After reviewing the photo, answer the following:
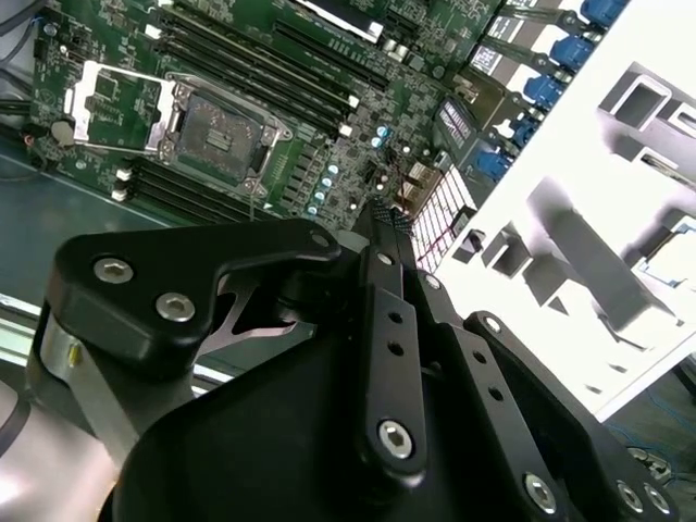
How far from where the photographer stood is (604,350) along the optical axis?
477mm

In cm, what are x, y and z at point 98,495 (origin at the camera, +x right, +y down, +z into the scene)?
(-22.8, 21.8, 39.3)

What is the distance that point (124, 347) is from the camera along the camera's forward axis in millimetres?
69

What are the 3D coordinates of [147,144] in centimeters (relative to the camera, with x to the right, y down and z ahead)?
(-15.6, -9.0, 33.6)

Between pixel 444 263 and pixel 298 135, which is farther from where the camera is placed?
pixel 298 135

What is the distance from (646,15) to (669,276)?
32.0 cm

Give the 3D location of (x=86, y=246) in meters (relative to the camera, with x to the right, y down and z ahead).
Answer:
(-0.047, -0.002, 0.077)

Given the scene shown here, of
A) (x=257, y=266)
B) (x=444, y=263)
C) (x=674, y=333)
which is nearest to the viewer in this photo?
(x=257, y=266)

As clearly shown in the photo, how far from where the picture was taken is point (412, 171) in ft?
1.108

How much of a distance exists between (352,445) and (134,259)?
0.051 m

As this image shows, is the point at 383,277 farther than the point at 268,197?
No

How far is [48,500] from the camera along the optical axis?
0.369 metres

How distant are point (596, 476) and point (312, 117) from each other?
0.302 metres

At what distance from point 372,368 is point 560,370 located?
1.630 feet

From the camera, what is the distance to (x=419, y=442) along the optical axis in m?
0.065

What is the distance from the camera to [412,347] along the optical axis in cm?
8.6

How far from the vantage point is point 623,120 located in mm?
318

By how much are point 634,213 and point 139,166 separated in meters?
0.430

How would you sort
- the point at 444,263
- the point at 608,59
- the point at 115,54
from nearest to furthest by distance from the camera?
the point at 608,59, the point at 444,263, the point at 115,54

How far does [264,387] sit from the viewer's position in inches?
2.78

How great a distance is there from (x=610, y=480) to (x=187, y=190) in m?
0.356

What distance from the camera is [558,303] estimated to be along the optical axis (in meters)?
0.409

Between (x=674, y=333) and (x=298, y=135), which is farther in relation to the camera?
(x=674, y=333)
